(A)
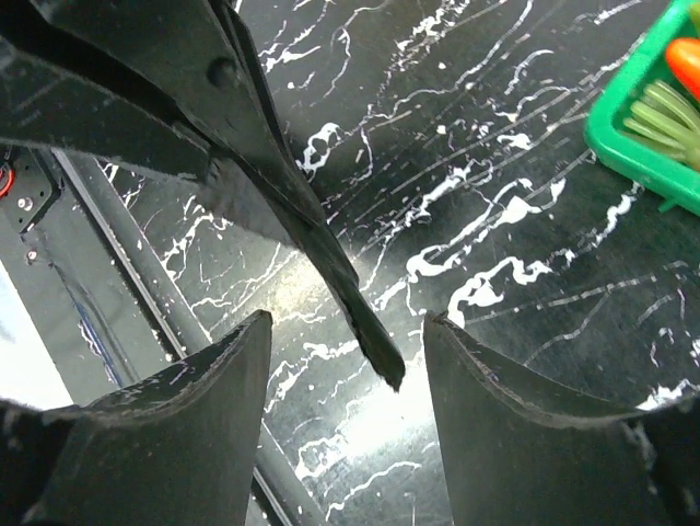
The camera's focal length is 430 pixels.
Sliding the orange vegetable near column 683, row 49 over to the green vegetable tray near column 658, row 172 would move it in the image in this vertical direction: down.
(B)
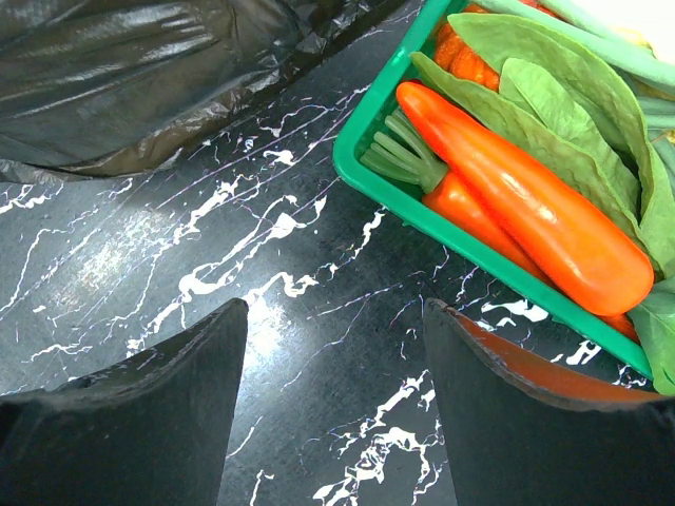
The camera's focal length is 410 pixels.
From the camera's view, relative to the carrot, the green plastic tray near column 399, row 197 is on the left.
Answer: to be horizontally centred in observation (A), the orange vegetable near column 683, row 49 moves left.
